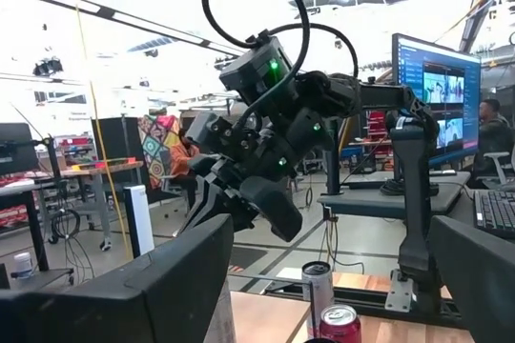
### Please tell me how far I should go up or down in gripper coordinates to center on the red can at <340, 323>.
30.8cm down

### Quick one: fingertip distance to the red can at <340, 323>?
40.3cm

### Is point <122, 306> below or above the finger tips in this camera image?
below

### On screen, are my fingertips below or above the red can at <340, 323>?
above

